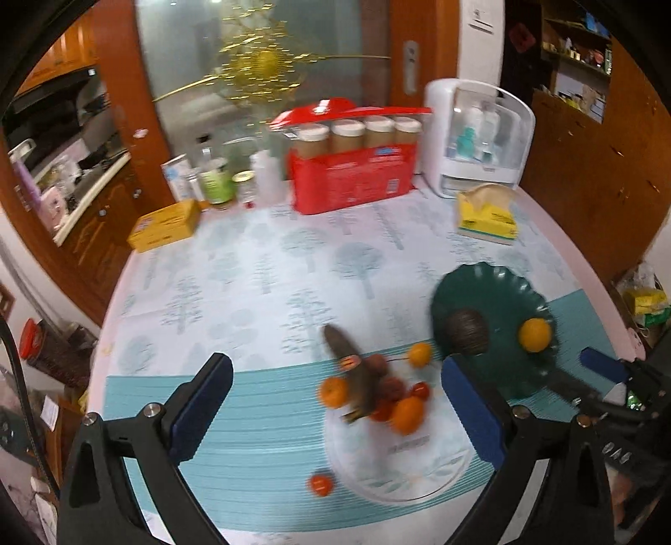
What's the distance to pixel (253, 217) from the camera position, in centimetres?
55.0 cm
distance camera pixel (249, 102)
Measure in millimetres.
495 mm
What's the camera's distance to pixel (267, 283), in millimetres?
428 mm
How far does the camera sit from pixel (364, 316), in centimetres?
38.0 cm
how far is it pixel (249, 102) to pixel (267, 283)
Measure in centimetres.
46.0 cm
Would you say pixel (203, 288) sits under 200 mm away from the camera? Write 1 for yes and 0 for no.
0
